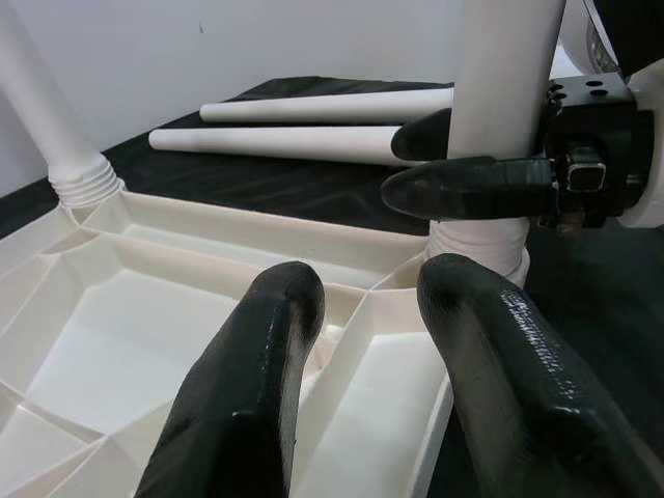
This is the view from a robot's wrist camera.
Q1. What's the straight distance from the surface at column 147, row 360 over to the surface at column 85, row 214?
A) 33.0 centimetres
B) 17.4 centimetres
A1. B)

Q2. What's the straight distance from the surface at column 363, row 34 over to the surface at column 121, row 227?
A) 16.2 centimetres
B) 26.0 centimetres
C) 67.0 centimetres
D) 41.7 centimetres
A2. C)

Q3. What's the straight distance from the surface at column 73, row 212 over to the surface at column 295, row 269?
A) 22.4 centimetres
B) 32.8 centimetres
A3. B)

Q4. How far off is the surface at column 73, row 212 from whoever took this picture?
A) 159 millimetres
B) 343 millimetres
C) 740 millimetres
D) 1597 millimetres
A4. B)

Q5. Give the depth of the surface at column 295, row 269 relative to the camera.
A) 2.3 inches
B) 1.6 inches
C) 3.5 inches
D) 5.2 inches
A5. C)

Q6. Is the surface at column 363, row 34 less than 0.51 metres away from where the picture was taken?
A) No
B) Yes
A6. A)

